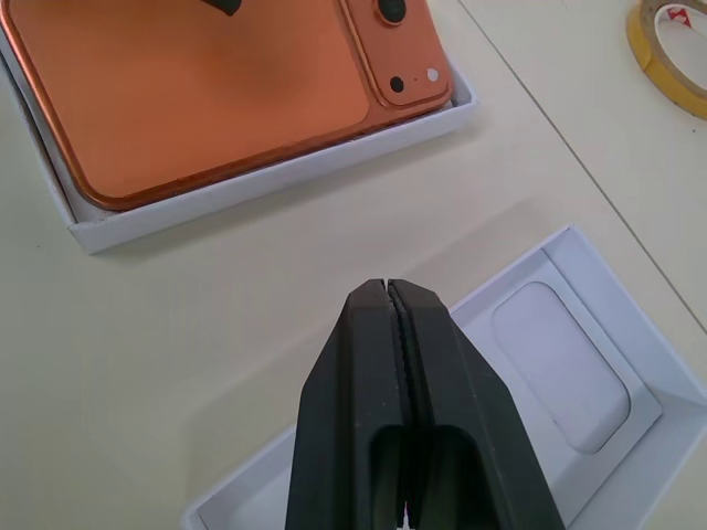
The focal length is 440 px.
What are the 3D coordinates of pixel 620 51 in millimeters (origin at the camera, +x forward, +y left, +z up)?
(317, -200, 157)

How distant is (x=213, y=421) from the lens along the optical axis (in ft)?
0.506

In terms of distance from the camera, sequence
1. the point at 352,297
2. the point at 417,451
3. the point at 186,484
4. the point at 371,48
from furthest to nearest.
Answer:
1. the point at 371,48
2. the point at 186,484
3. the point at 352,297
4. the point at 417,451

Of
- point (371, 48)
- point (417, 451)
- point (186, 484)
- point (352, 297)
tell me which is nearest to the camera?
point (417, 451)

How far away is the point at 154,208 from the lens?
0.157m

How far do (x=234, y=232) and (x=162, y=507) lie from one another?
103mm

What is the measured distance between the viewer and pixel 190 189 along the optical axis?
0.164 metres

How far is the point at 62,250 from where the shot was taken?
0.157 metres

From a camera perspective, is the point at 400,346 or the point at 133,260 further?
the point at 133,260

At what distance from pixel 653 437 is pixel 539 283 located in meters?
0.087

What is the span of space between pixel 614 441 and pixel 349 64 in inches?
8.40

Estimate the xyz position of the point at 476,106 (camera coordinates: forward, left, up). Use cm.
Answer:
(22.9, -6.8, 8.4)

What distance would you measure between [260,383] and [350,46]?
151mm

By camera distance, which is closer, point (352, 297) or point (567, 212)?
point (352, 297)

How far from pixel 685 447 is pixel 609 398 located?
3.4cm

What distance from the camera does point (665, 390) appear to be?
0.687ft

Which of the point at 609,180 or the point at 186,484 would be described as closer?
the point at 186,484

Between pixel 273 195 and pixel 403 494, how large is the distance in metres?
0.151

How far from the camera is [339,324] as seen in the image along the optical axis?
0.079 m

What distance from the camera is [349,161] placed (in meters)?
0.205

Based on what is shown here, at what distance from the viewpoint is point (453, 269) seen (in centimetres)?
21.0

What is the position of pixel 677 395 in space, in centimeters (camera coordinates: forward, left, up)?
(20.5, -15.7, -6.2)

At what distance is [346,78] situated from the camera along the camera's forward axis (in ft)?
0.634
